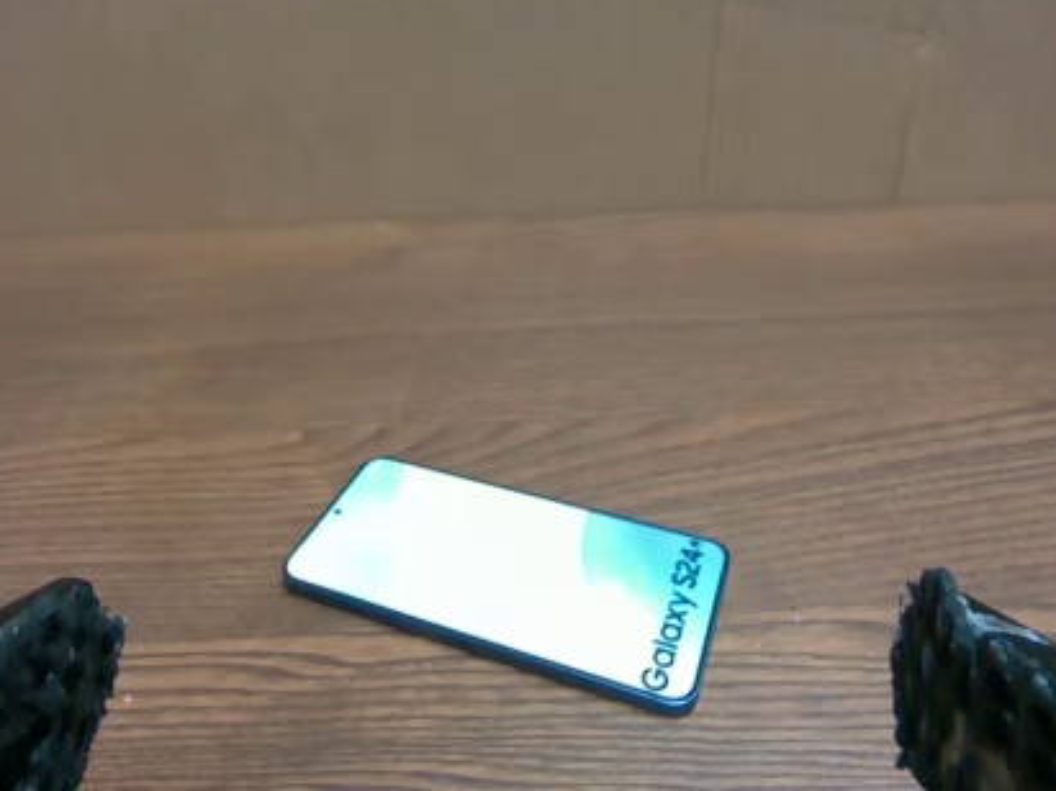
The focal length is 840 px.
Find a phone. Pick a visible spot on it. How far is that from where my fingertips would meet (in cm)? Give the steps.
Where the fingertips would meet: at (507, 625), depth ~ 9.5 cm
Phone: at (574, 589), depth ~ 29.9 cm
Forward = object depth - fingertip depth = 29.9 - 9.5 = 20.4 cm
Right of the fingertips ~ 2.2 cm
Down from the fingertips ~ 5.9 cm
Total distance = sqrt(forward**2 + right**2 + down**2) = sqrt(20.4**2 + 2.2**2 + 5.9**2) = 21.3 cm
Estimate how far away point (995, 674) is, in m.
0.079
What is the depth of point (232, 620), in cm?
30.3
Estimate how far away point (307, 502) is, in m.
0.357
